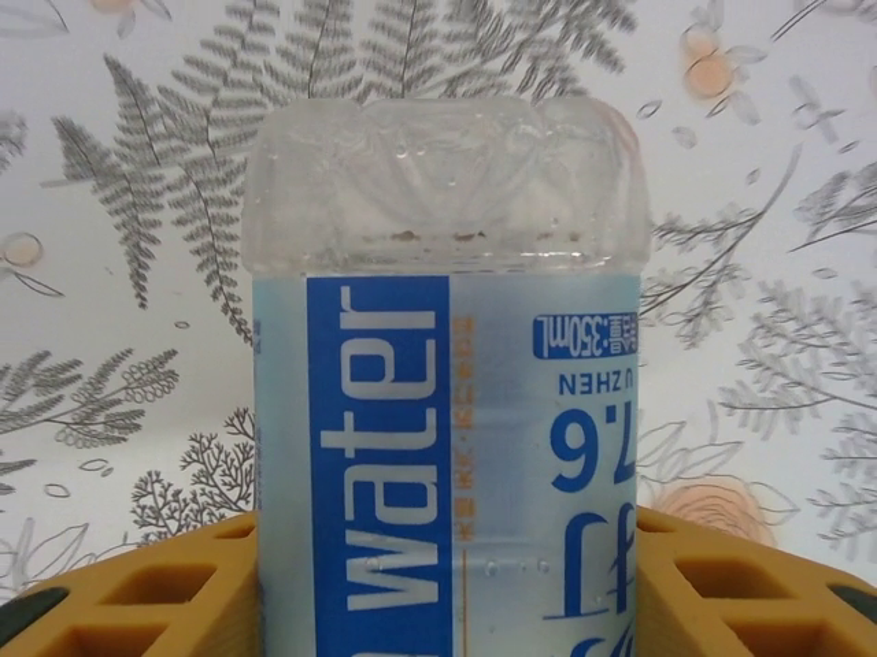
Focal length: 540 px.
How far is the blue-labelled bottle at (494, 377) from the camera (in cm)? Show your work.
True size: about 4.7 cm
Edges: (255, 377), (636, 377)
Apparent size = 636 - 255 = 381 px
Depth = focal length * true size / apparent size = 540 * 4.7 / 381 = 6.7 cm
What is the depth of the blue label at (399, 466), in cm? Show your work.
True size: about 1.6 cm
Edges: (311, 467), (449, 466)
Apparent size = sqrt((449 - 311)^2 + (467 - 466)^2) = 138 px
Depth = focal length * true size / apparent size = 540 * 1.6 / 138 = 6.3 cm
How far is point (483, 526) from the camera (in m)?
0.061
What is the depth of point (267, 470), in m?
0.066
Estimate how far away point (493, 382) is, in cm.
6.1
